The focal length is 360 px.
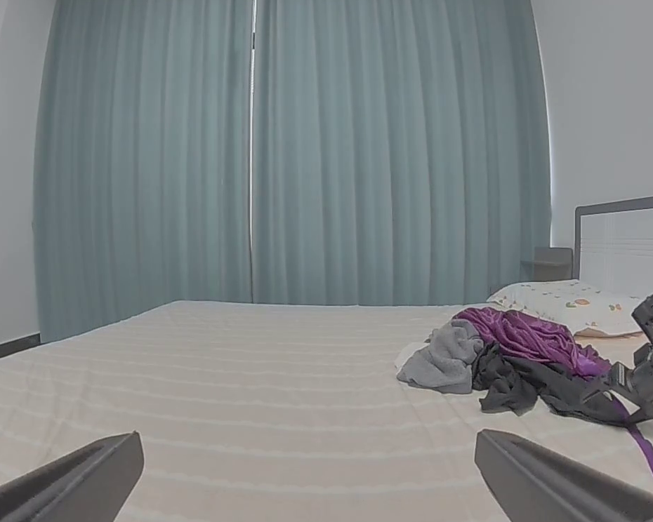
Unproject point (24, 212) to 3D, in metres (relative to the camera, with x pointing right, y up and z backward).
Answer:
(-2.064, 0.335, -2.014)

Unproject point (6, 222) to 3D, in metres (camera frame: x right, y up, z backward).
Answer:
(-2.086, 0.260, -1.873)

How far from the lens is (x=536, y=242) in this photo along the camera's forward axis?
191.3 cm

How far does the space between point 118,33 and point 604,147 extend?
290.2 cm

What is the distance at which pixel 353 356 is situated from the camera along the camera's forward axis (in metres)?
0.910

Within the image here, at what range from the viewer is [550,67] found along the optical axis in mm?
1700

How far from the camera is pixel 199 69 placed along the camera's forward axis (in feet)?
6.461

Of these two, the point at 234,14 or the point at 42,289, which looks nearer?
the point at 234,14

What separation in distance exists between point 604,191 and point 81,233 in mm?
2925

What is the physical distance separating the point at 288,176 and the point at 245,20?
40.61 inches

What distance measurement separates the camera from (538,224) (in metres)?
1.905

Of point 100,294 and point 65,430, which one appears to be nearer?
point 65,430

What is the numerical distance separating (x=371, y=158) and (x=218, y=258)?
1.023 meters

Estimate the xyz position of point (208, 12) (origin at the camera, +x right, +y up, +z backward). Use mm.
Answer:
(-728, 1566, -1943)

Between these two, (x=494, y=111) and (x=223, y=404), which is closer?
(x=223, y=404)

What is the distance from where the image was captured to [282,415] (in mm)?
582

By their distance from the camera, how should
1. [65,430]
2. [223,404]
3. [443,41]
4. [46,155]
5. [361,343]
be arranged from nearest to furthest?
[65,430], [223,404], [361,343], [443,41], [46,155]

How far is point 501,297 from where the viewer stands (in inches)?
60.18

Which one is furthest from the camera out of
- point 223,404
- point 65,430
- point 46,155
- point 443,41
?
point 46,155

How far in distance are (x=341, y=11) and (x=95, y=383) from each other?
7.207ft

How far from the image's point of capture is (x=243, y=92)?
1959mm

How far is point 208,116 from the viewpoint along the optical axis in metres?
1.982

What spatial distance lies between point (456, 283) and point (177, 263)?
1.594 metres
